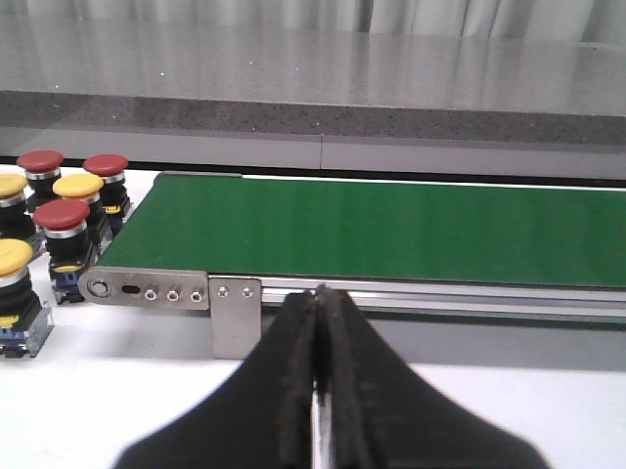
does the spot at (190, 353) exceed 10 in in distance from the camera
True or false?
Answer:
True.
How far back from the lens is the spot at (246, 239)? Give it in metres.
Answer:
0.343 m.
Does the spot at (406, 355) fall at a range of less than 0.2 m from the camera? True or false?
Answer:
False.
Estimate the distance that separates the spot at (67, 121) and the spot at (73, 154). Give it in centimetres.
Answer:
4.8 cm.
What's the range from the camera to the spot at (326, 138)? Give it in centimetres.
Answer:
59.0 cm.
